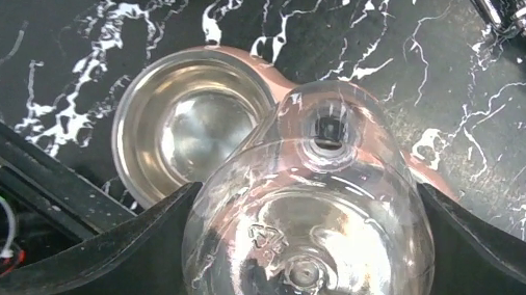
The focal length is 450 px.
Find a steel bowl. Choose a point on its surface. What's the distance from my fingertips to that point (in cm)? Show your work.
Where the fingertips would meet: pixel (308, 195), depth: about 14.9 cm
Steel bowl: pixel (194, 102), depth: about 38.9 cm
Forward = object depth - fingertip depth = 38.9 - 14.9 = 24.0 cm
Right of the fingertips: about -10.1 cm
Down from the fingertips: about -4.9 cm
Distance = sqrt(forward^2 + right^2 + down^2) = sqrt(24.0^2 + (-10.1)^2 + (-4.9)^2) = 26.5 cm
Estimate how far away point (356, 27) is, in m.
0.39
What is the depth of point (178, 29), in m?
0.41
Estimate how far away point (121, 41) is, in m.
0.41
